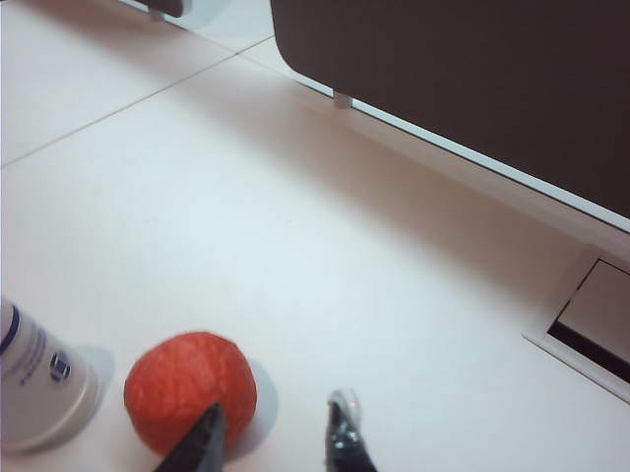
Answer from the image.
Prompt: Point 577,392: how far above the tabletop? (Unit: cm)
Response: 0.0cm

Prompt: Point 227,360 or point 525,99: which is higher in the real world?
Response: point 525,99

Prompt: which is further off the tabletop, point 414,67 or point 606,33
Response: point 606,33

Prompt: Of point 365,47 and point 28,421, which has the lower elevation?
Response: point 28,421

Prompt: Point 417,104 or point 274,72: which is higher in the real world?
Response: point 417,104

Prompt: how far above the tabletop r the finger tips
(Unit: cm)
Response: 20.1cm

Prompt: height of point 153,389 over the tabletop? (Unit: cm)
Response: 6.7cm

